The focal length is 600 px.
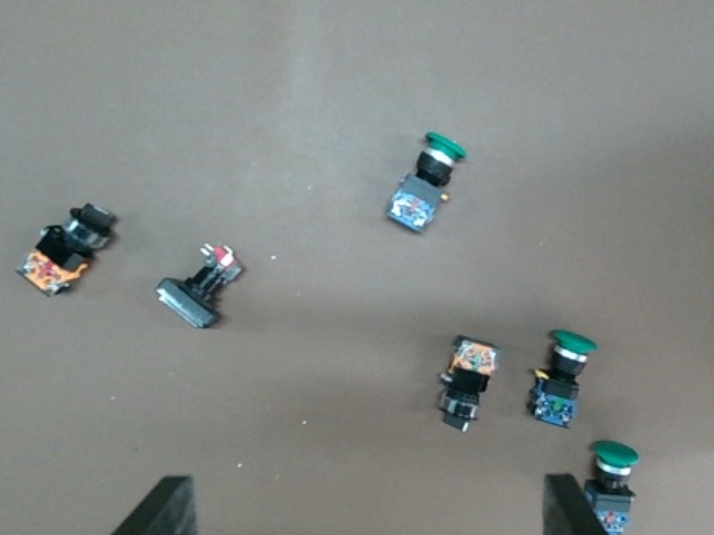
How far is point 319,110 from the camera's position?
1.650 ft

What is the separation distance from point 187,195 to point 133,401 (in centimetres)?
18.2

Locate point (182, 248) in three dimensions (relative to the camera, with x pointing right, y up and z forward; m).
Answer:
(-0.144, 0.015, 0.512)

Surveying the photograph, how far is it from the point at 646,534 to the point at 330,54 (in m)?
0.512

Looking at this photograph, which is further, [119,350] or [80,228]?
[119,350]

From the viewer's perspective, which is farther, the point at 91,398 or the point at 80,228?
the point at 91,398

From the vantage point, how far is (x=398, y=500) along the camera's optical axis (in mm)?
523

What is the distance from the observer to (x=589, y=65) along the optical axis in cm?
49.6

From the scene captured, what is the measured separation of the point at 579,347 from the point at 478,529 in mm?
190

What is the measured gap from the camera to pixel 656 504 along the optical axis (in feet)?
1.702

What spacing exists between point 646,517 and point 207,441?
0.402 m

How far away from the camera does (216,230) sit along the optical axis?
1.675 feet

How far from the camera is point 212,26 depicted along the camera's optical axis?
0.500 metres

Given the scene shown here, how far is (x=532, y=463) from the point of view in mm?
519

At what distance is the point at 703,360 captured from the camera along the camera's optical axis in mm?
509

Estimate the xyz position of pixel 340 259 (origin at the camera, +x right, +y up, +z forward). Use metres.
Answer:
(-0.014, 0.006, 0.510)

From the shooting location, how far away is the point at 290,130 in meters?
0.504

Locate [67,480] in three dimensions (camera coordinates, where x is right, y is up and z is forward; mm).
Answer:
(-248, -183, 527)

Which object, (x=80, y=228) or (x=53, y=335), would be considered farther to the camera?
(x=53, y=335)

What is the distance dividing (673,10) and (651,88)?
0.227 ft

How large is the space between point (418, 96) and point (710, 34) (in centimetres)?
26.0
